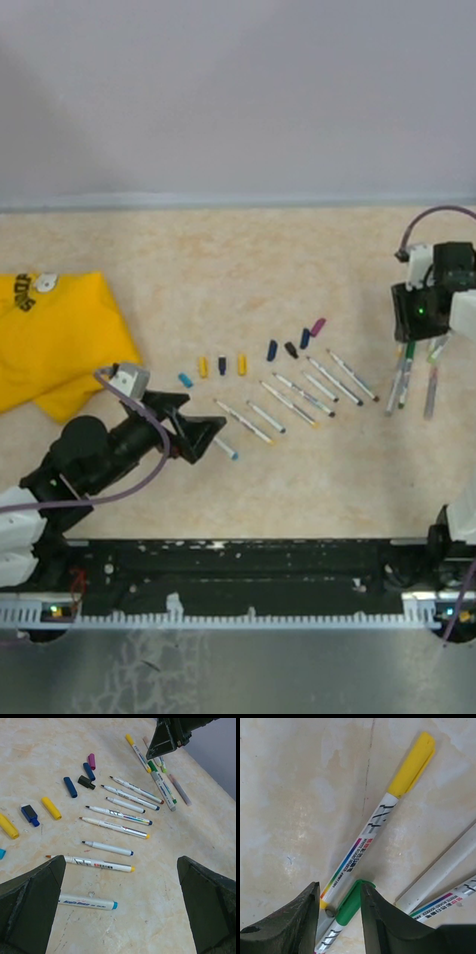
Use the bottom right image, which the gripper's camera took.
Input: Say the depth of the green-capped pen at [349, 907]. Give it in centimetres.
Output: 17.3 cm.
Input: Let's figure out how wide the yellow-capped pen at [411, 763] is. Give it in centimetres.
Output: 1.3 cm.
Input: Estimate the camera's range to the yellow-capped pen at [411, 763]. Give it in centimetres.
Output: 14.2 cm.
